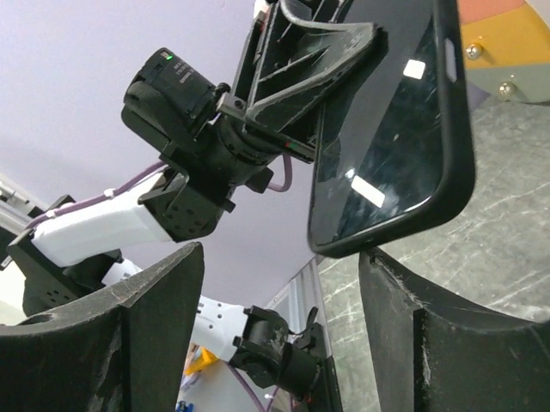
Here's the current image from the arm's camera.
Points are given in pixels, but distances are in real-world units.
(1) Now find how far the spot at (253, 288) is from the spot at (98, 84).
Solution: 521 millimeters.
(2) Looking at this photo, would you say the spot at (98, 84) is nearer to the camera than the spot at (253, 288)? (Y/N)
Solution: Y.
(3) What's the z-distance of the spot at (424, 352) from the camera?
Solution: 74 millimeters.
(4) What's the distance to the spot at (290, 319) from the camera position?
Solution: 741 millimeters.
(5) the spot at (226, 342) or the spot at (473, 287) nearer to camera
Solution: The spot at (473, 287).
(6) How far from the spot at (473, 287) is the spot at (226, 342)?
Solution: 319 millimeters.
